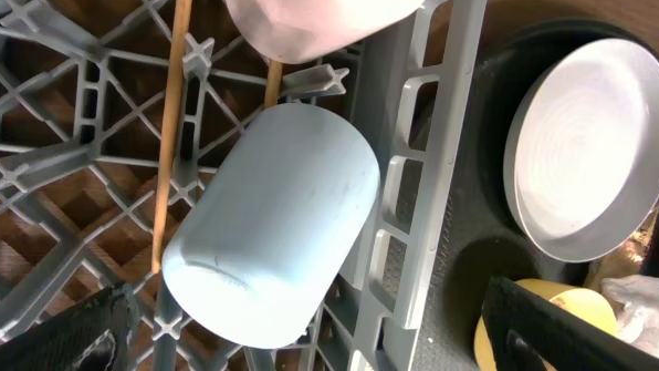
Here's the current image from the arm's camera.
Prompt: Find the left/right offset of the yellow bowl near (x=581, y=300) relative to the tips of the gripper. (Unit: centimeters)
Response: right by 21.6

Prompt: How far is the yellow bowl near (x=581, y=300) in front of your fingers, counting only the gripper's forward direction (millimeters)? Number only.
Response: 141

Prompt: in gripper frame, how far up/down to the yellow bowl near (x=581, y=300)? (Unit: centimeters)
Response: down by 14.6

